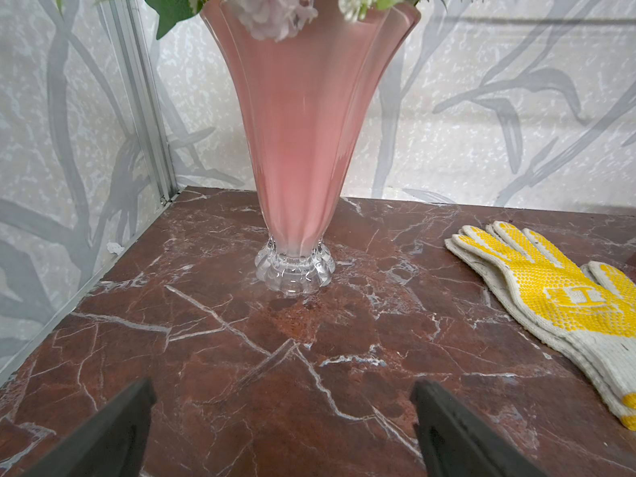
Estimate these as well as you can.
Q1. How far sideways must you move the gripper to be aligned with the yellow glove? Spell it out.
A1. twenty-nine centimetres right

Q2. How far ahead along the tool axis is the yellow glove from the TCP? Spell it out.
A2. fourteen centimetres

